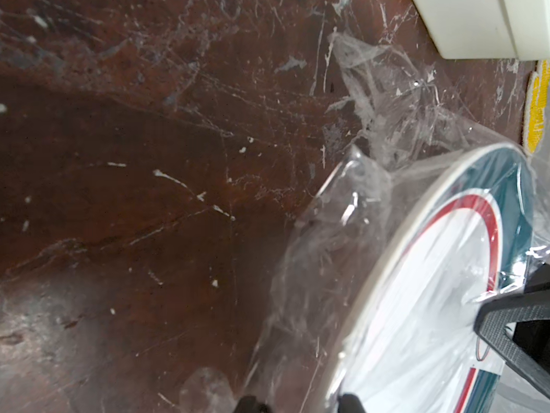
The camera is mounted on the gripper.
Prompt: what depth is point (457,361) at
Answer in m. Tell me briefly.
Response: Point (457,361) is at a depth of 0.182 m.

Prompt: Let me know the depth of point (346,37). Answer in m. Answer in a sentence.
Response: From where the picture was taken, point (346,37) is about 0.194 m away.

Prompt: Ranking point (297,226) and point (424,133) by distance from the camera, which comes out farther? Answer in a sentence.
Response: Of point (297,226) and point (424,133), the one sitting further away is point (424,133).

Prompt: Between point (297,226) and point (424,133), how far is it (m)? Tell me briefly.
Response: From point (424,133) to point (297,226) it is 0.155 m.

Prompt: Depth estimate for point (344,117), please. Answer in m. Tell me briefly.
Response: The camera depth at point (344,117) is 0.207 m.

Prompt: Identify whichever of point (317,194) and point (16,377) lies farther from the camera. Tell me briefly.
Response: For point (317,194) versus point (16,377), the deeper object is point (317,194).

